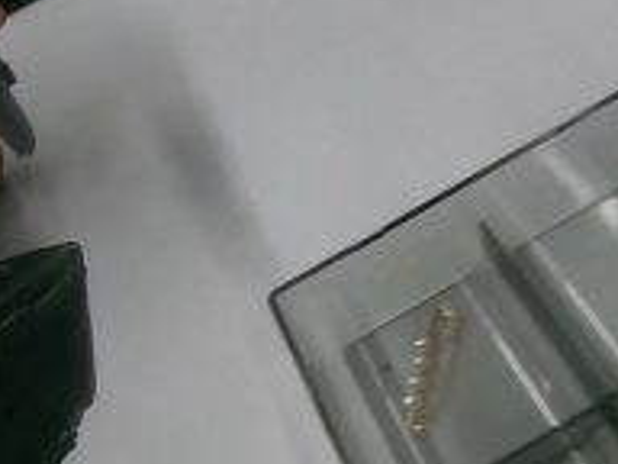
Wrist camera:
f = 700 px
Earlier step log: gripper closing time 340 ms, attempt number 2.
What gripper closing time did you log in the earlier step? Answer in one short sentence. The logged gripper closing time was 340 ms.
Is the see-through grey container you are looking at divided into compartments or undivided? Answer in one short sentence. The container is divided into compartments.
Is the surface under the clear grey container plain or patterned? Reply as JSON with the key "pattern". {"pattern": "plain"}
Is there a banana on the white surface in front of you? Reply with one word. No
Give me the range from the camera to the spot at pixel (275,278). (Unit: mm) 241 millimetres
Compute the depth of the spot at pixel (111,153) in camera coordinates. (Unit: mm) 303 millimetres
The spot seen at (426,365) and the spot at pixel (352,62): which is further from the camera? The spot at pixel (352,62)
